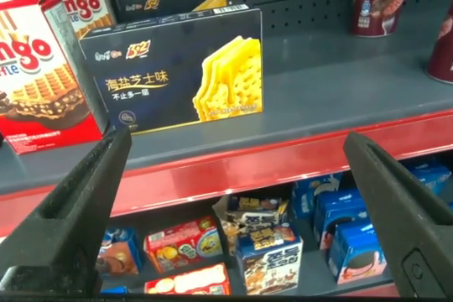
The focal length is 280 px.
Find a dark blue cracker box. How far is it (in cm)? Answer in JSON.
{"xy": [174, 72], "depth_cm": 25.0}
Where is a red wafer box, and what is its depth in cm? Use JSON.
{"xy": [23, 75], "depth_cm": 23.8}
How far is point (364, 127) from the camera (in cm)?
26.4
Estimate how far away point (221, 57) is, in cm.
24.7
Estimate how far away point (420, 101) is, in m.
0.280
